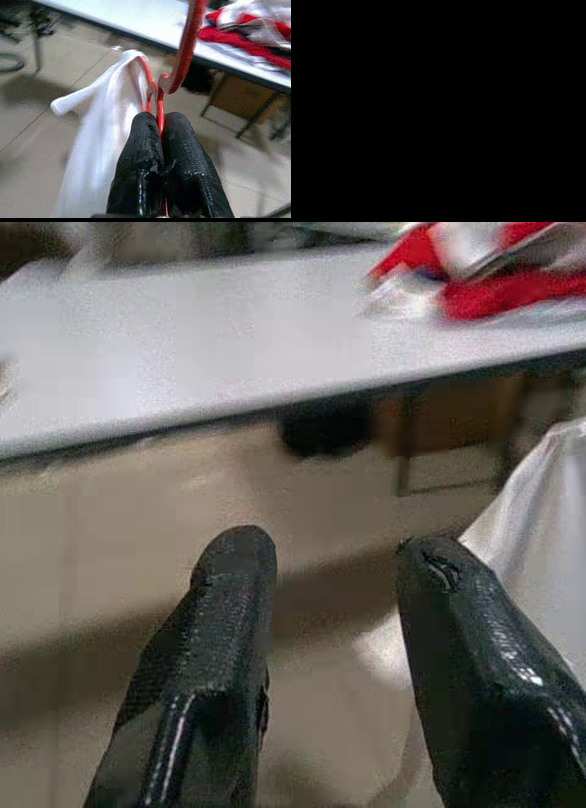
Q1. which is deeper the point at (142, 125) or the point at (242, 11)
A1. The point at (242, 11)

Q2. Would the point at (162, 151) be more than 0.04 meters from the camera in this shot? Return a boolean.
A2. True

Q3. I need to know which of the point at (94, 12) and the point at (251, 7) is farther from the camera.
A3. The point at (251, 7)

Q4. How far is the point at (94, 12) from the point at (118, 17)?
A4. 0.054 meters

